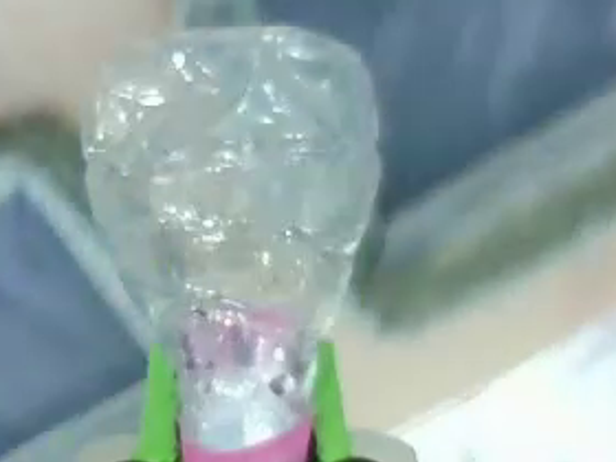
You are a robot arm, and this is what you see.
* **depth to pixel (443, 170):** 18.7 in
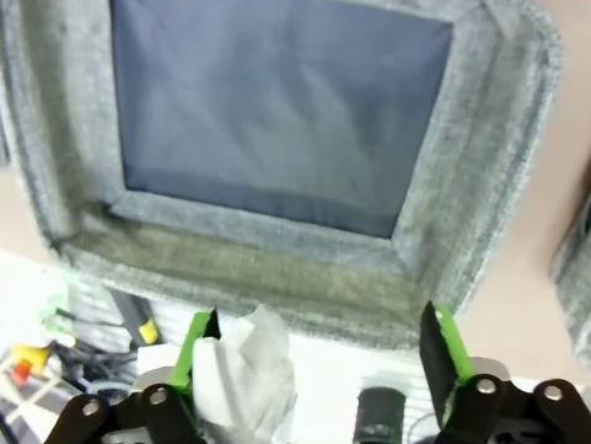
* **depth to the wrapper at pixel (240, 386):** 4.3 in
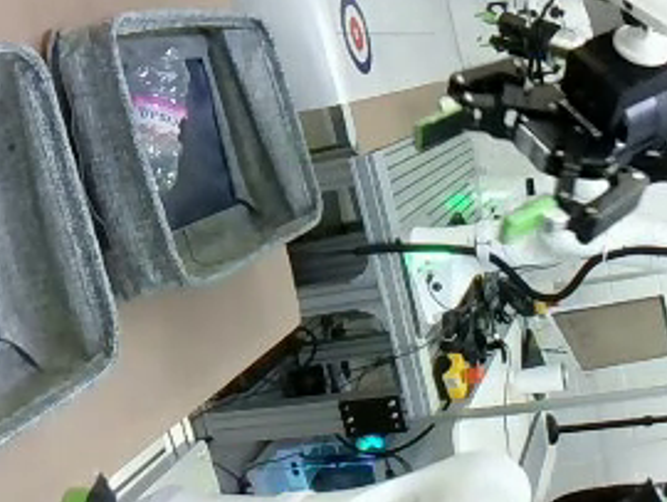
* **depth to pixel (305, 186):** 36.2 in
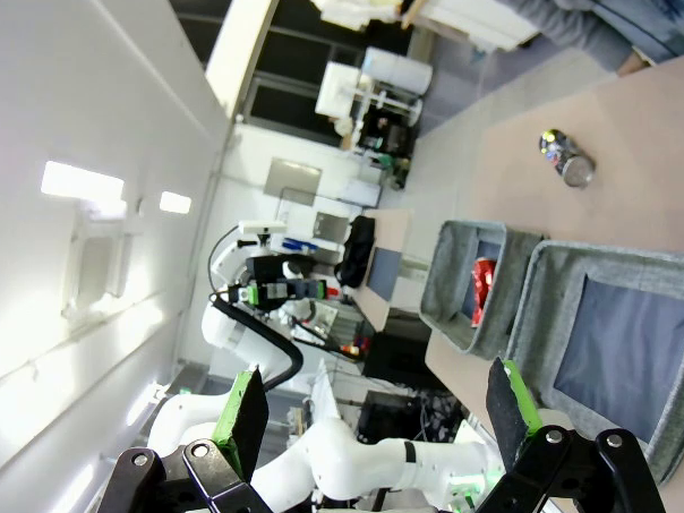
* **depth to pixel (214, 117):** 187.7 in
